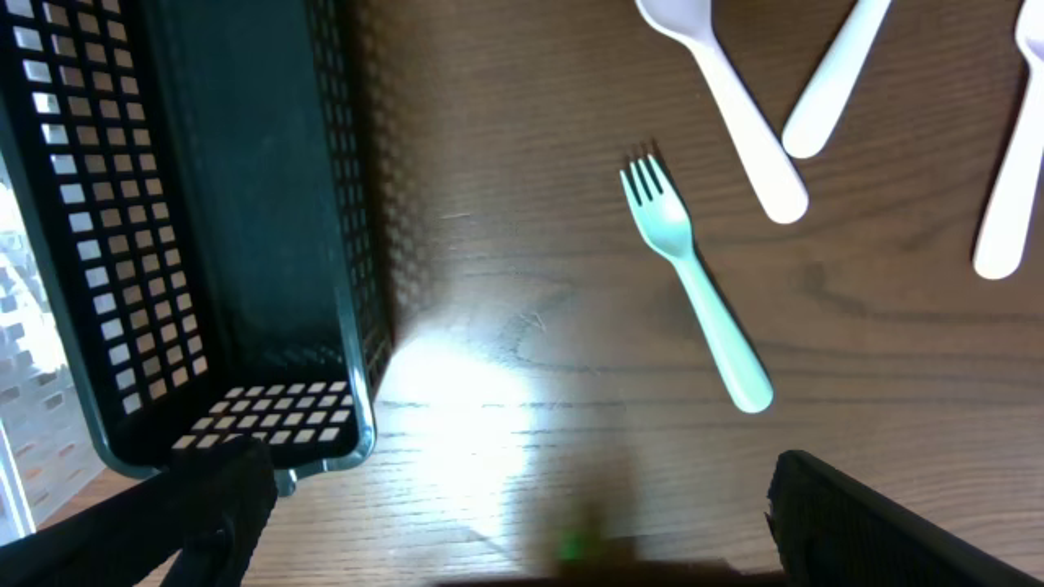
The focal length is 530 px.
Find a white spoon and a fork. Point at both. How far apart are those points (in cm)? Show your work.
White spoon: pixel (759, 160), depth ≈ 26.7 cm
Fork: pixel (658, 209), depth ≈ 27.6 cm
Gap in the image plane ≈ 5.4 cm
Depth gap = 27.6 − 26.7 = 0.9 cm
Straight-line distance = √(gap in the image plane² + depth gap²) = √(5.4² + 0.9²) = 5.5 cm
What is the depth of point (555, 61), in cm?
26.6
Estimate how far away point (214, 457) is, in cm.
8.7
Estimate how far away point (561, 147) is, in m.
0.28
